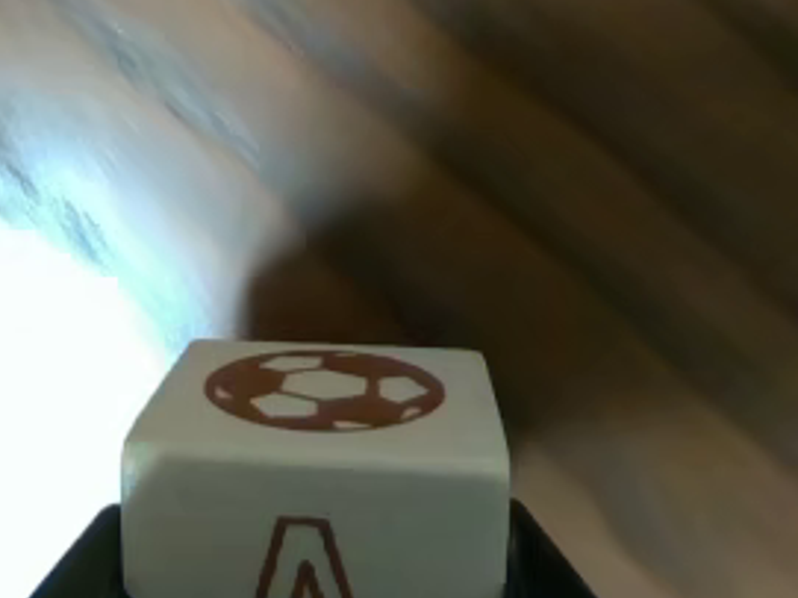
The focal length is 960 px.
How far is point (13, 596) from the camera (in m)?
0.13
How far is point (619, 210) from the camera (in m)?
0.11
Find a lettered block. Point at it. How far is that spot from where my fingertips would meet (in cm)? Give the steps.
Where the fingertips would meet: at (295, 588), depth: about 9.5 cm
Lettered block: at (316, 452), depth: about 7.8 cm
Forward = object depth - fingertip depth = 7.8 - 9.5 = -1.7 cm
Right of the fingertips: about 0.2 cm
Down from the fingertips: about -1.7 cm
Total distance = sqrt(forward^2 + right^2 + down^2) = sqrt((-1.7)^2 + 0.2^2 + (-1.7)^2) = 2.4 cm
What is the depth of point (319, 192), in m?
0.11
